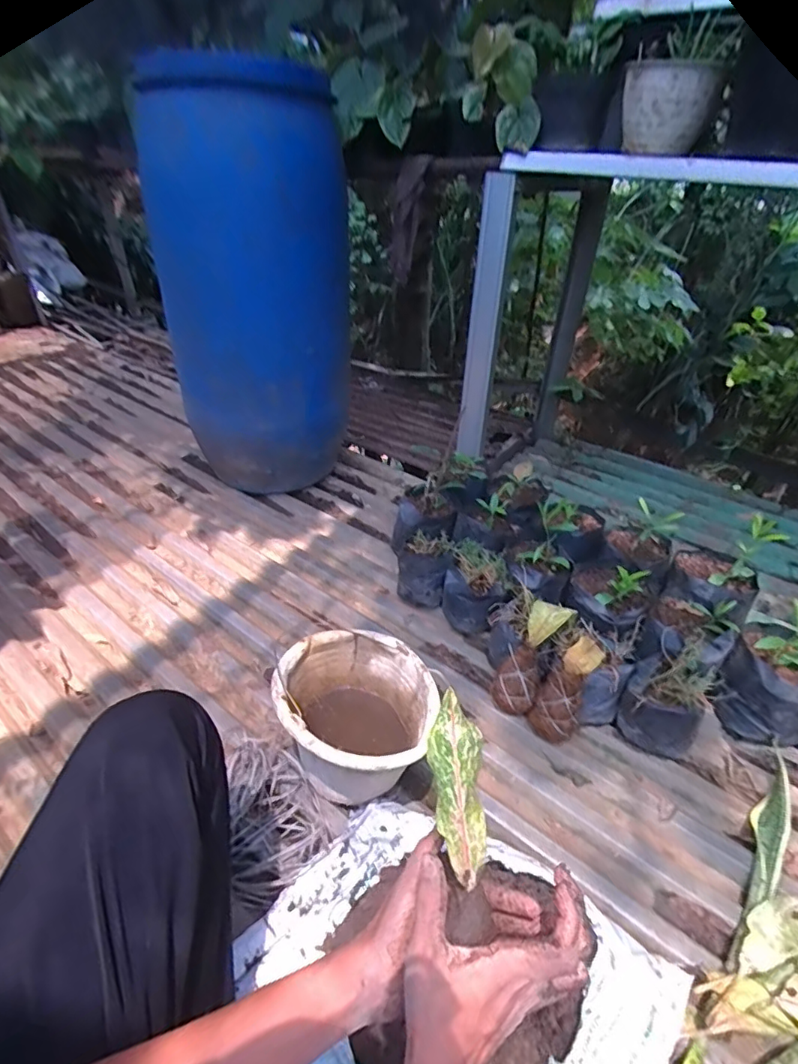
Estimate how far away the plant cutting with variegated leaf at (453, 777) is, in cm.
40.2
